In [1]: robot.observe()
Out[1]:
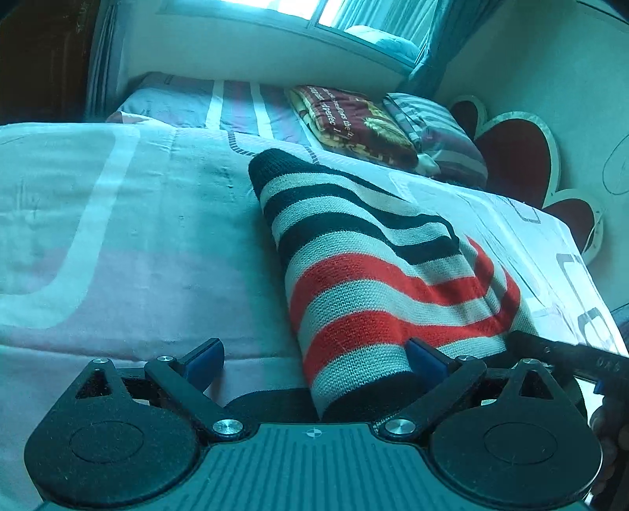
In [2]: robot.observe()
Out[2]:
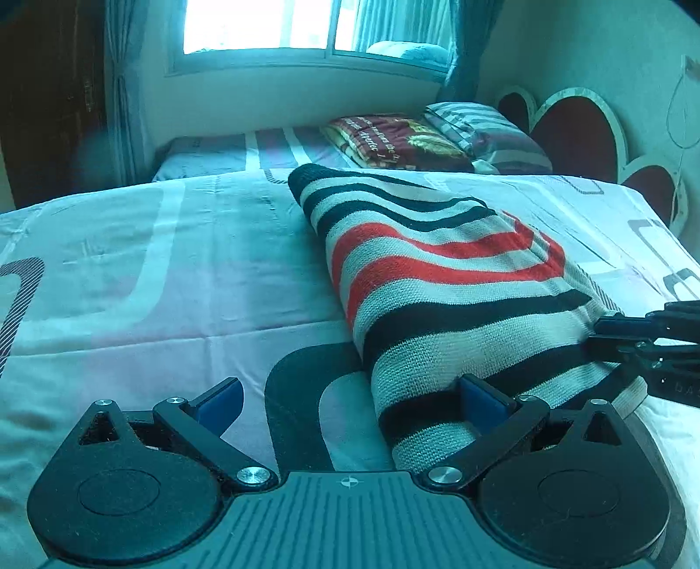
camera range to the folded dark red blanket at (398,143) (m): 1.1
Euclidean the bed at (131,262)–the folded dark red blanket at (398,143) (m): 1.2
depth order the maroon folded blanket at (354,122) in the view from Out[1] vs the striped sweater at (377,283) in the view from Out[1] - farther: maroon folded blanket
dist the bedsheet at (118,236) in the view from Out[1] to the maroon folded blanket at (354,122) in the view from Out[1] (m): 1.1
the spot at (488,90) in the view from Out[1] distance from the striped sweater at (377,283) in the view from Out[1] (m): 2.1
